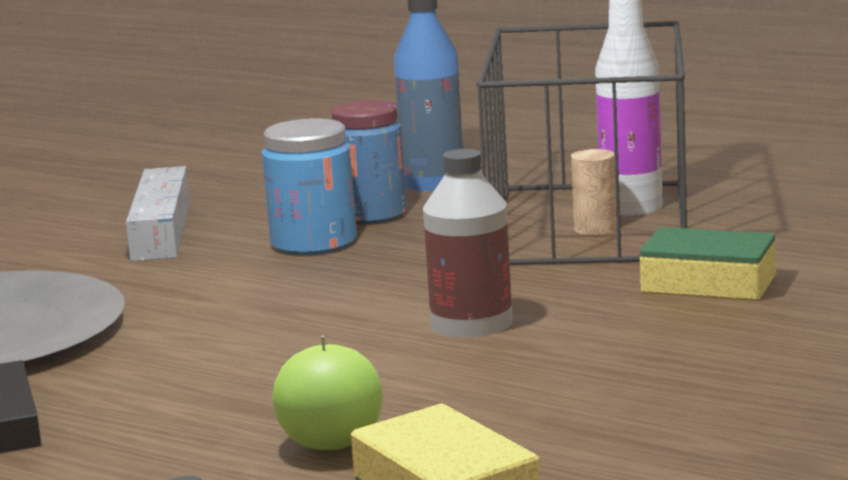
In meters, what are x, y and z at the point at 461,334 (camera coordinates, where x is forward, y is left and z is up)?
(1.483, -0.030, -0.076)

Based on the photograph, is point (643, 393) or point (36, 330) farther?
point (36, 330)

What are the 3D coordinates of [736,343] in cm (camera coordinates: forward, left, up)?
(143.3, -24.2, -8.0)

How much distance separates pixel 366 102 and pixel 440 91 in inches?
3.73

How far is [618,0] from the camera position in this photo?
1725 millimetres

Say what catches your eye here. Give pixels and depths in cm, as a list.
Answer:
- sponge [708,263]: 152.7 cm
- cylinder [594,192]: 170.7 cm

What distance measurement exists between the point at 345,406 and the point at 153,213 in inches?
21.28

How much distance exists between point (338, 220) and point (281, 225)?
2.08 inches

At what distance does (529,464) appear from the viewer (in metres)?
1.16

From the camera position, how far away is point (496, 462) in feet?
3.80

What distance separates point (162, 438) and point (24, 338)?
26.0 centimetres

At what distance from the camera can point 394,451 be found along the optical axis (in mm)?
1183

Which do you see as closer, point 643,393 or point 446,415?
point 446,415

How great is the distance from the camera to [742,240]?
155.3 cm

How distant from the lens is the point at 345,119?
5.792 ft

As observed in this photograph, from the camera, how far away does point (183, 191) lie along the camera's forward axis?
1.85 metres

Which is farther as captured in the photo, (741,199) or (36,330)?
(741,199)

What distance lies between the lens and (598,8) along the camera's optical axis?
2.79 m
